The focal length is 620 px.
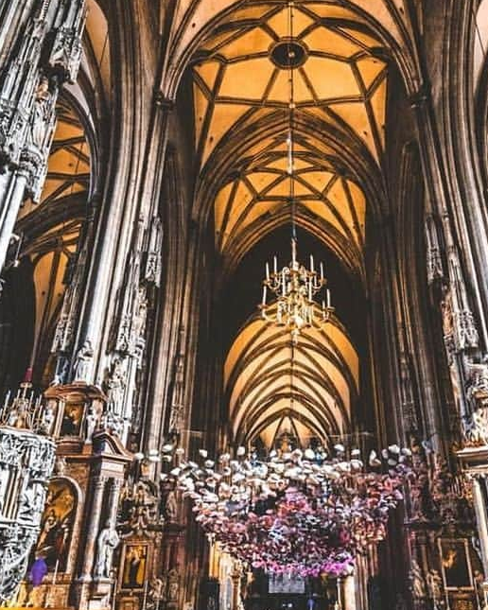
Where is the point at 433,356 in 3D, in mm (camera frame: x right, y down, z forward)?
(5672, 1471, 18288)

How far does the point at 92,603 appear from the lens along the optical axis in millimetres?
10856

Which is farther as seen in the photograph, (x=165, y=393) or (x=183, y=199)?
(x=183, y=199)

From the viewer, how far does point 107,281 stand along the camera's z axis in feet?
42.6

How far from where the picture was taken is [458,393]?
13.3 m

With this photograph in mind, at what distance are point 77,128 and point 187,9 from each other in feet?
16.6

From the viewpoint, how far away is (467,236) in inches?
538

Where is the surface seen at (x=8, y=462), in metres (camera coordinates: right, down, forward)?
(-2.32, 1.53, 6.47)

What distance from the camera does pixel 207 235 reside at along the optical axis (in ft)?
81.9

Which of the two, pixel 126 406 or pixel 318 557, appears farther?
pixel 318 557

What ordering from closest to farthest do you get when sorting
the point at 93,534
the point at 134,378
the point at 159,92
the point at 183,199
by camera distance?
the point at 93,534 → the point at 134,378 → the point at 159,92 → the point at 183,199

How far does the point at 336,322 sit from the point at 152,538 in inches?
557

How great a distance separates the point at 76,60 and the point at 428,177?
9482 mm

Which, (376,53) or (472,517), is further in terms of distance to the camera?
(376,53)

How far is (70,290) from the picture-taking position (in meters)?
13.5

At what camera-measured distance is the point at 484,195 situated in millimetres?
14114

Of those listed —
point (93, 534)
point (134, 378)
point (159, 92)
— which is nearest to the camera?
point (93, 534)

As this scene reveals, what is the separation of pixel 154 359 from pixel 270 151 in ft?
34.9

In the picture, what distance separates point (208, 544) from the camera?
23168 millimetres

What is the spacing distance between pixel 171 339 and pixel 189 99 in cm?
847

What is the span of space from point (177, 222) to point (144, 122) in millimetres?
5748

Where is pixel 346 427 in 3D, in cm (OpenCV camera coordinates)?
(651, 751, 3922)

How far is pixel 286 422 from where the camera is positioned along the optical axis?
1970 inches
